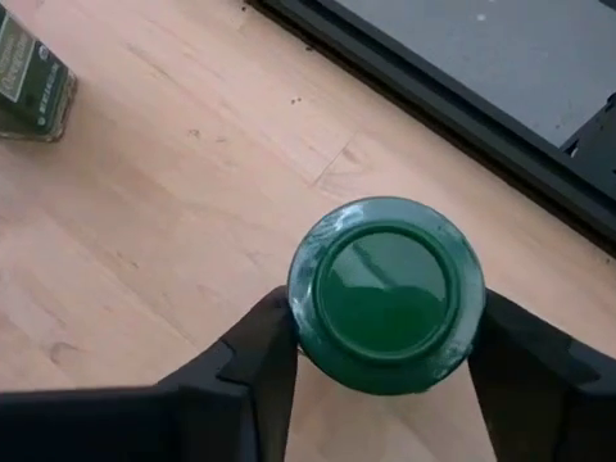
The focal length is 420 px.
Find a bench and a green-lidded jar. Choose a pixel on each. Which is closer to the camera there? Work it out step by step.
Bench: pixel (125, 220), depth ~ 20.7 cm
Green-lidded jar: pixel (384, 294), depth ~ 8.9 cm
Depths: 8.9 < 20.7
Closer: green-lidded jar
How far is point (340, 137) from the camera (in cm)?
21.6
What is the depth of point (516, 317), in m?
0.087
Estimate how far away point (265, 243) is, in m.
0.203
